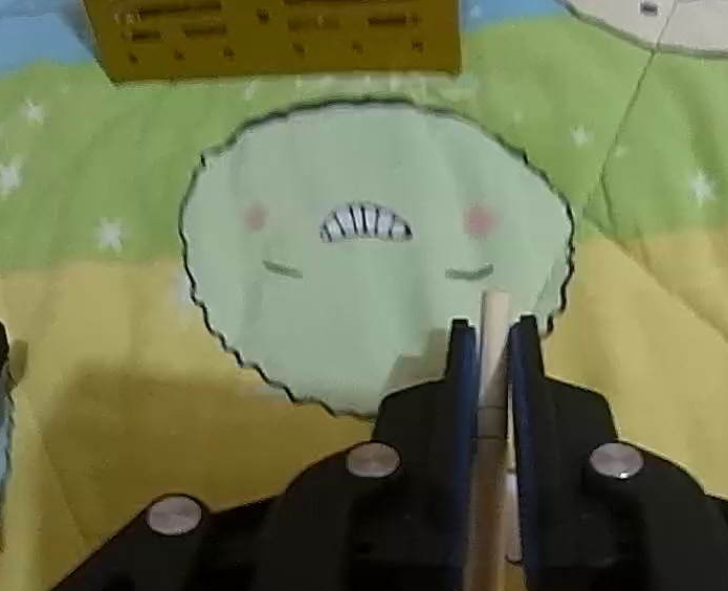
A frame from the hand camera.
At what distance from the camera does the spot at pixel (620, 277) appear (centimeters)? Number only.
16.3
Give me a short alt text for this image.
Robot gripper above a cartoon-print cloth
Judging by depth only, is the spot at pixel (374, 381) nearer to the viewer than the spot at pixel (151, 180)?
Yes.
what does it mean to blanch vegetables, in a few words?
Boil briefly, then chill in ice water
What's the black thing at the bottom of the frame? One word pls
Gripper
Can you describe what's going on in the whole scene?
A black gripper is holding a thin wooden stick over a fabric printed in green, yellow and blue. The print includes a pale green cartoon face, upside down from this view, with pink cheeks and bared teeth. A mustard-yellow shape with dark markings sits at the top edge.
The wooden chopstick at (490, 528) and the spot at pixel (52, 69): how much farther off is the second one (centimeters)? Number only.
15.0
